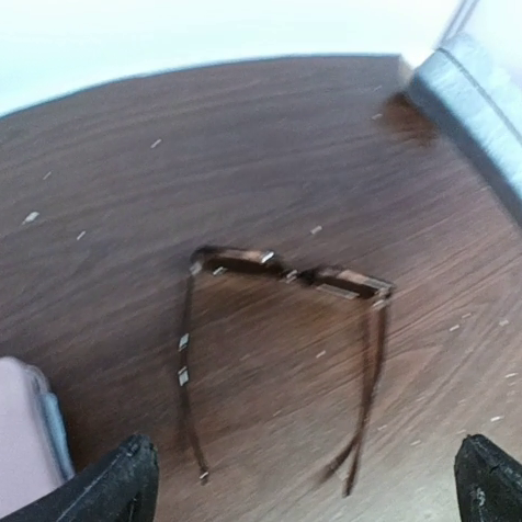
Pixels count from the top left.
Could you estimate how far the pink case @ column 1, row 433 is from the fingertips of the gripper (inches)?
around 7.2 inches
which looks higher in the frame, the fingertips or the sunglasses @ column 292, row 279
the sunglasses @ column 292, row 279
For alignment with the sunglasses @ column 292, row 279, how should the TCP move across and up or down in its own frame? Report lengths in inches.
0.5 inches to the left / 1.4 inches down
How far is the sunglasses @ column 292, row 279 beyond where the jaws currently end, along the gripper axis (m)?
around 0.193 metres
